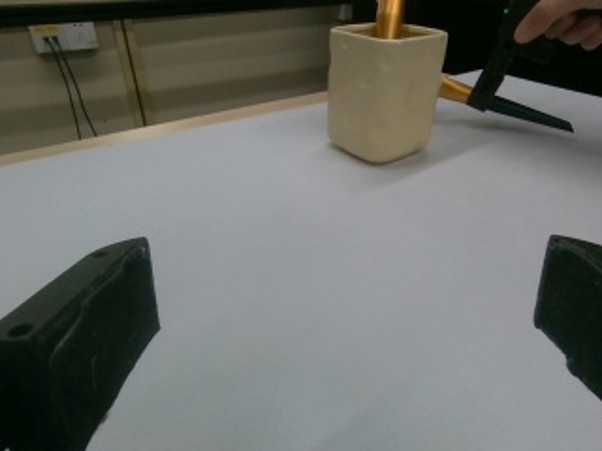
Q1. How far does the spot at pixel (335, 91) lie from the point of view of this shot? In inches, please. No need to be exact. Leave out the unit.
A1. 15

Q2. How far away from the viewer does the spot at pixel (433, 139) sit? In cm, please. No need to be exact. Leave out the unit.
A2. 43

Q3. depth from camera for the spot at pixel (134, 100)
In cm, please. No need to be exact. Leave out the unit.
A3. 145

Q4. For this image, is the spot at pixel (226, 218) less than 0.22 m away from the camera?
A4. nope

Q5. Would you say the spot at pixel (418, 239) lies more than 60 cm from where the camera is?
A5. nope

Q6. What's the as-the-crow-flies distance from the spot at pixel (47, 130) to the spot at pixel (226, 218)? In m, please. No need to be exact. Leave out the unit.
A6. 1.31

